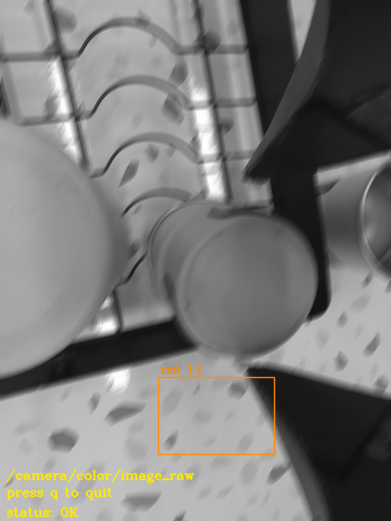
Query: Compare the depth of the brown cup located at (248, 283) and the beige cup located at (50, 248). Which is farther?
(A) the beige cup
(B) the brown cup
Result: (B) the brown cup
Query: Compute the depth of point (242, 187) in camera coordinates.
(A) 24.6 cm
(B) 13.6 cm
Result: (A) 24.6 cm
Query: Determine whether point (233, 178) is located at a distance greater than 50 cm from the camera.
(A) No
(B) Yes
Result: (A) No
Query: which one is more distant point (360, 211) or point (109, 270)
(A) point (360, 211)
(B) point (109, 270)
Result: (A) point (360, 211)
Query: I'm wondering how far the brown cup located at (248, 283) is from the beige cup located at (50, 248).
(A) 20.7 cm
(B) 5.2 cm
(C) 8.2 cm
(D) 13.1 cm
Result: (C) 8.2 cm
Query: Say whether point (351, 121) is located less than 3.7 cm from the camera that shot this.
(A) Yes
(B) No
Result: (B) No
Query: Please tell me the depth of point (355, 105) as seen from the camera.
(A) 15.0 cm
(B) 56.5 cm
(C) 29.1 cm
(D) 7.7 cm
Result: (D) 7.7 cm
